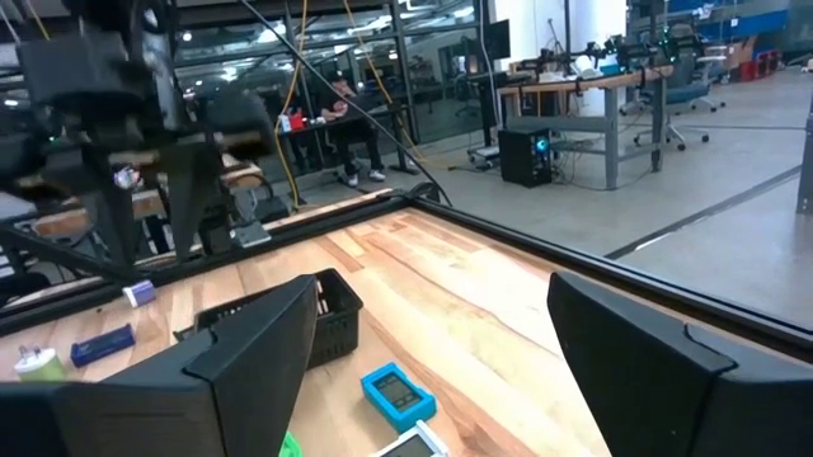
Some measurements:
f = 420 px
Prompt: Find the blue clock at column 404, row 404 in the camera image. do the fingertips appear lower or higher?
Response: Higher.

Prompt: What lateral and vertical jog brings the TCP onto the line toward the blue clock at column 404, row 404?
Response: 0.011 m left; 0.187 m down.

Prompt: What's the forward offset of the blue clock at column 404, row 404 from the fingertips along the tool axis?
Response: 0.157 m.

